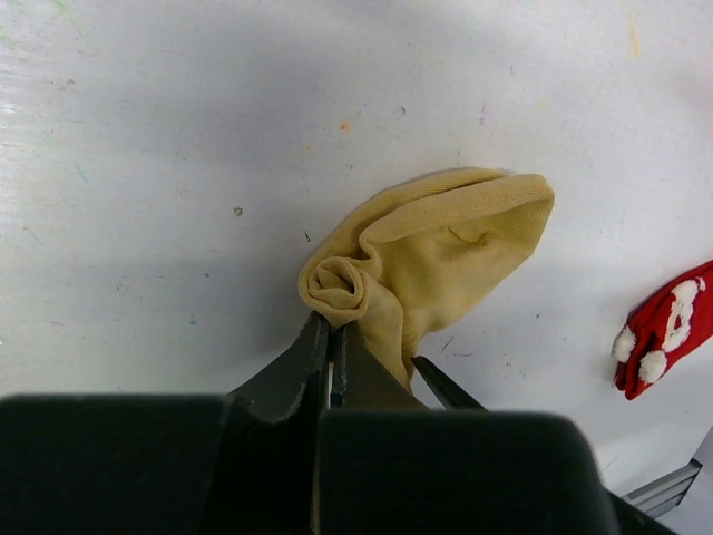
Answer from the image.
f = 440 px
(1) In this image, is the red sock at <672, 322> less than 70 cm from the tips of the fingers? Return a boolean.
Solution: true
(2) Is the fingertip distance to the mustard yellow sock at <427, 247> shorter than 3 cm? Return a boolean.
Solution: false
